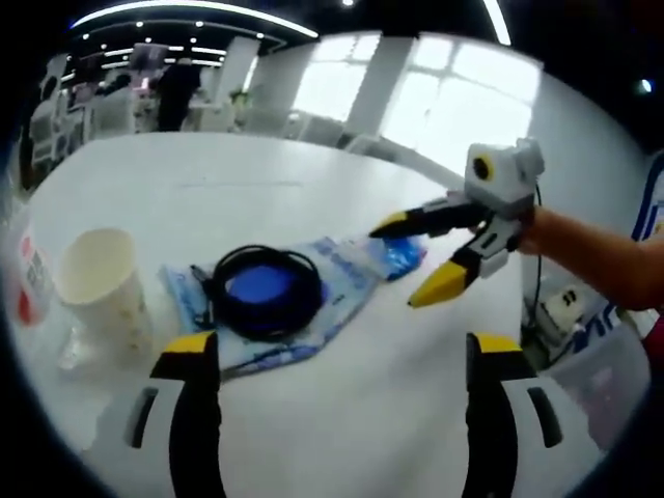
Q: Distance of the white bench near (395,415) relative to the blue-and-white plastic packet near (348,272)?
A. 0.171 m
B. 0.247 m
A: A.
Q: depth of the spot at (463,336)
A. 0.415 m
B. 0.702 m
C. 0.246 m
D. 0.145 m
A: C.
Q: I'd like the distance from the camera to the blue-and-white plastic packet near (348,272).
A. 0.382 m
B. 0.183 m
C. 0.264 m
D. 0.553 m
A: C.
